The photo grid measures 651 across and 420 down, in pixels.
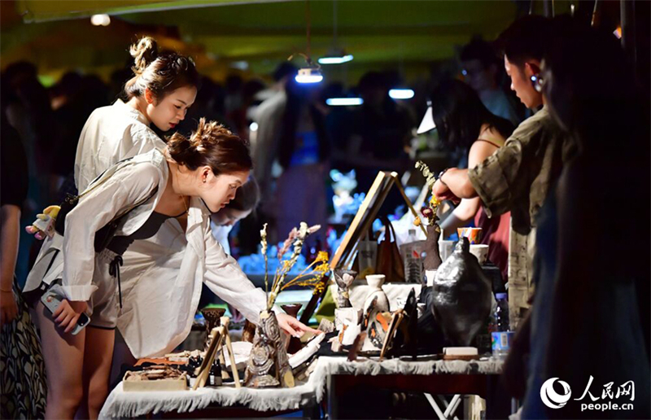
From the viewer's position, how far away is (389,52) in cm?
1640

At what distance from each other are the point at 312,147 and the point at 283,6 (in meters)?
5.06

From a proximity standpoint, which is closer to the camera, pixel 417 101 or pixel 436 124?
pixel 436 124

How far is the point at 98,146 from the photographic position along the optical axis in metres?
7.13

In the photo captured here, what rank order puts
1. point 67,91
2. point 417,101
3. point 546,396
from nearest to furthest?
point 546,396, point 67,91, point 417,101

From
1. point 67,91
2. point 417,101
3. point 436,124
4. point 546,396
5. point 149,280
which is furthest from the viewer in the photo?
point 417,101

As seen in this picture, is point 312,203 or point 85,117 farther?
point 312,203

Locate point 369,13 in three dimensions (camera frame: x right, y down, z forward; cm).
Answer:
(43, -191, 1663)

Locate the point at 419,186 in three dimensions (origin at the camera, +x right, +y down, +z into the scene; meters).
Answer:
(0.66, -0.16, 11.94)

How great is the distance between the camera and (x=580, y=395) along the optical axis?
5.78m

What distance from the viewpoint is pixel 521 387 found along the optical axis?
19.0ft

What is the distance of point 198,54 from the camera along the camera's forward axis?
15850 mm

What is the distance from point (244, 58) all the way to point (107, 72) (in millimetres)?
3524

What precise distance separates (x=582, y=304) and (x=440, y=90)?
3.41m

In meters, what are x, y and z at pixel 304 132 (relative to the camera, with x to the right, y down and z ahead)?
(-0.15, -0.56, 12.34)

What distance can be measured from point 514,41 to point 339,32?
35.5 feet

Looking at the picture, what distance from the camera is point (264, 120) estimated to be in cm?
1273

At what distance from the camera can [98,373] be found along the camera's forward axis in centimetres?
681

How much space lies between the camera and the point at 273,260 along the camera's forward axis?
478 inches

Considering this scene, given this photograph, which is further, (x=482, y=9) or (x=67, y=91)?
(x=482, y=9)

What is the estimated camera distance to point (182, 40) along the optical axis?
50.6 feet

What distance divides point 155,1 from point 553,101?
9.50 ft

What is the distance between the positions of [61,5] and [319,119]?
4176 millimetres
